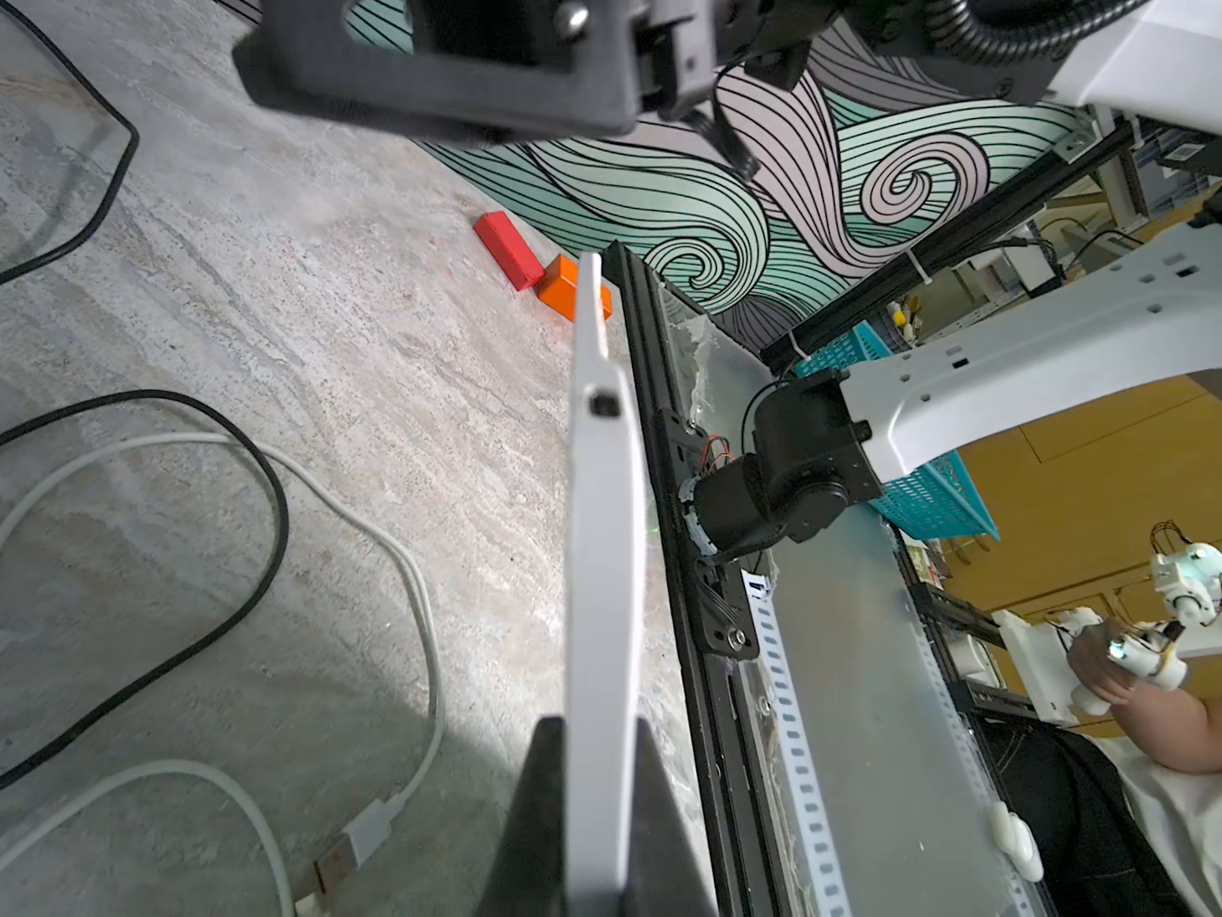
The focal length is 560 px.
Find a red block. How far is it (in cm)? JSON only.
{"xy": [493, 228], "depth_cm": 43.9}
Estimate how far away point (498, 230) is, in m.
0.44
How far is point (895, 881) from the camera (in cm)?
42.9
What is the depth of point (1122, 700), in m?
0.78
